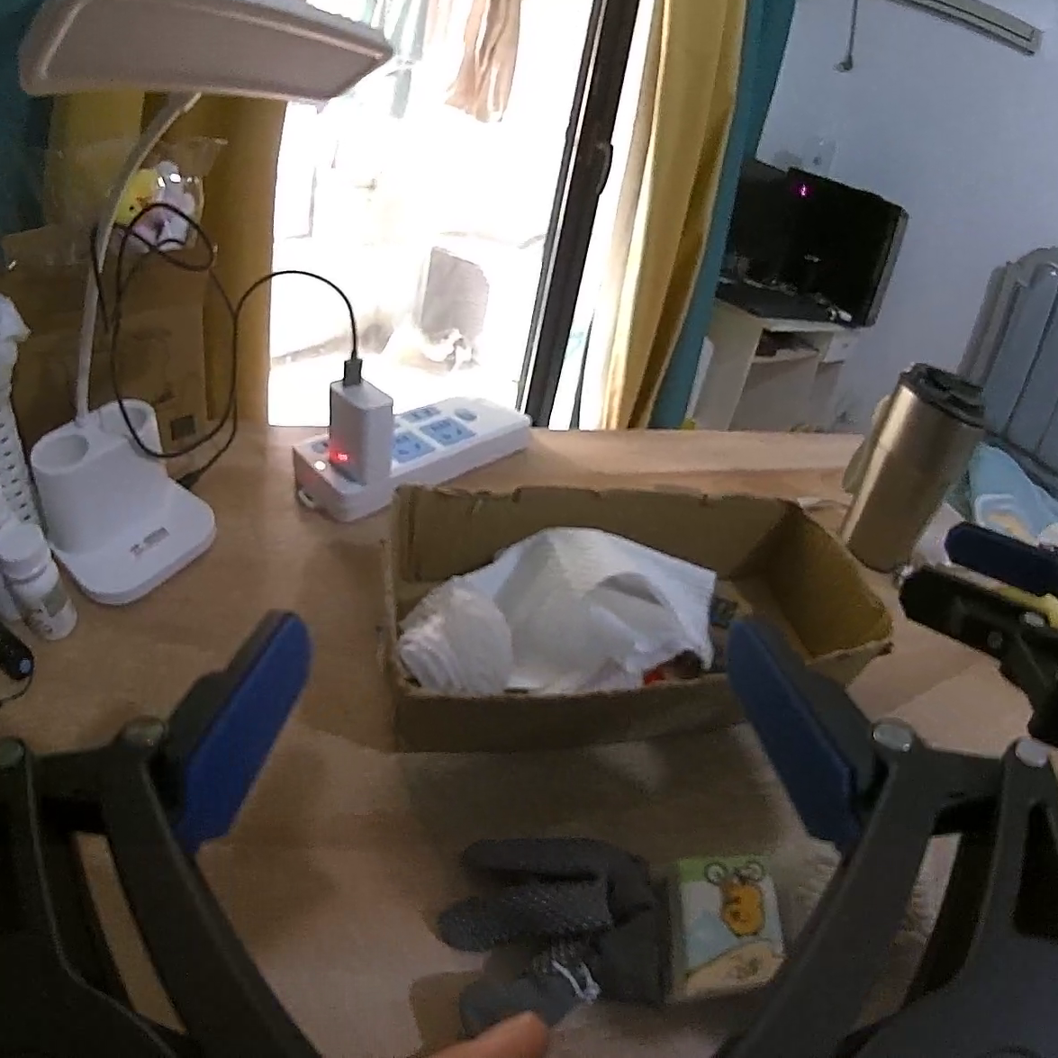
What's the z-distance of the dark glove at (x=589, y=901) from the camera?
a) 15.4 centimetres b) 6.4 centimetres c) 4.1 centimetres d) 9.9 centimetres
a
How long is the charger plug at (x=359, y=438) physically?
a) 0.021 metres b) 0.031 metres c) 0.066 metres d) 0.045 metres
c
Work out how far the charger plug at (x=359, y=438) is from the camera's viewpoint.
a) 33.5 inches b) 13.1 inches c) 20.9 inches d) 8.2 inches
b
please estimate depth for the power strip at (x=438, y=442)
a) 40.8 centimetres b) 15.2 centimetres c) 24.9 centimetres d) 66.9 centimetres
a
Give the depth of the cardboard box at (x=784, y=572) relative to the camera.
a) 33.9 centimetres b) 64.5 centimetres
a
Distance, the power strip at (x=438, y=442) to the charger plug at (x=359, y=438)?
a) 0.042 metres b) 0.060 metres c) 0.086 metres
c
